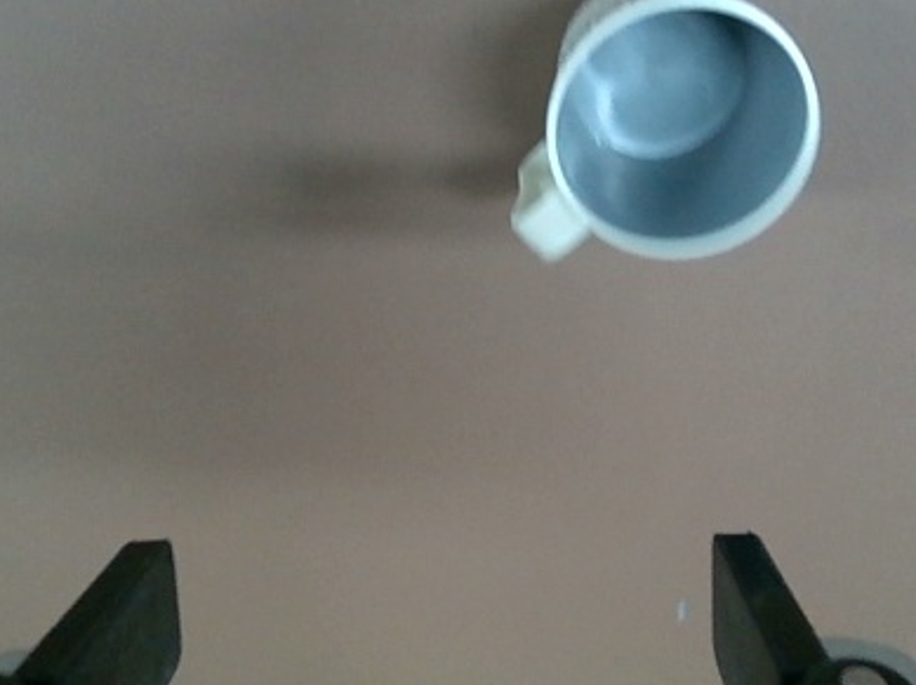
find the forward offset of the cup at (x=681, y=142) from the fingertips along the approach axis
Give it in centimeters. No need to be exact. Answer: around 21 centimeters
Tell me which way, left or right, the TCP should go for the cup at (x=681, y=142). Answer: right
